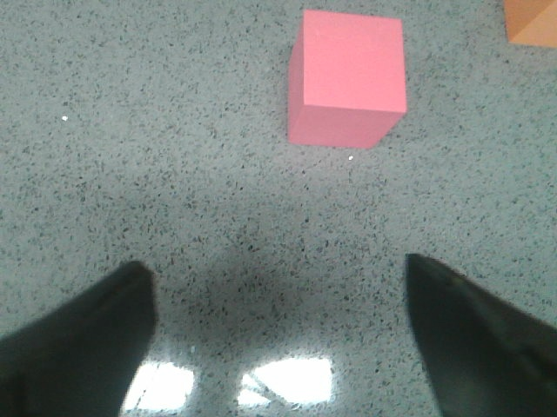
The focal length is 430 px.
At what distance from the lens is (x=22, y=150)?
0.26 metres

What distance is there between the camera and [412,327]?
0.354 feet

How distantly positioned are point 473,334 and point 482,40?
312 millimetres

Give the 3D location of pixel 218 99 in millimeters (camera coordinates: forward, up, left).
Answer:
(290, 61, 41)

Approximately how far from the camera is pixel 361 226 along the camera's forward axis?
28.1 cm

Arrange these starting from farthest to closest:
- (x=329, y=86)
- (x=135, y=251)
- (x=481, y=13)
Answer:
(x=481, y=13) > (x=135, y=251) > (x=329, y=86)

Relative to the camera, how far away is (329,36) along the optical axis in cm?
24.4

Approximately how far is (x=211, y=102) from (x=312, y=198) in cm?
9.4

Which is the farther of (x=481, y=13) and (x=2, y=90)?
(x=481, y=13)

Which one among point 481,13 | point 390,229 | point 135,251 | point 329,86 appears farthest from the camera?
point 481,13

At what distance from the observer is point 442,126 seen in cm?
30.8

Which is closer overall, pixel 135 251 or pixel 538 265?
pixel 135 251

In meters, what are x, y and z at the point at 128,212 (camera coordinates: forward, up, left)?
(0.263, -0.014, 0.093)

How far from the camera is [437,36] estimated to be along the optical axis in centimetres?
32.8

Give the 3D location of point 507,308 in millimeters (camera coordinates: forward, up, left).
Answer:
(81, -23, -43)

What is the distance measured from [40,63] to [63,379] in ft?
0.87

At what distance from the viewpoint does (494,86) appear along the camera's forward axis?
32.3 cm

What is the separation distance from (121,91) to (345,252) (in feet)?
0.59

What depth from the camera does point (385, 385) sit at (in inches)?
10.12

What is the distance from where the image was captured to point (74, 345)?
7.4 centimetres

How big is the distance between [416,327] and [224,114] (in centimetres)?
21.3

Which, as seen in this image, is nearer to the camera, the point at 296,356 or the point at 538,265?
the point at 296,356

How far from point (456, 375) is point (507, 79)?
0.30m
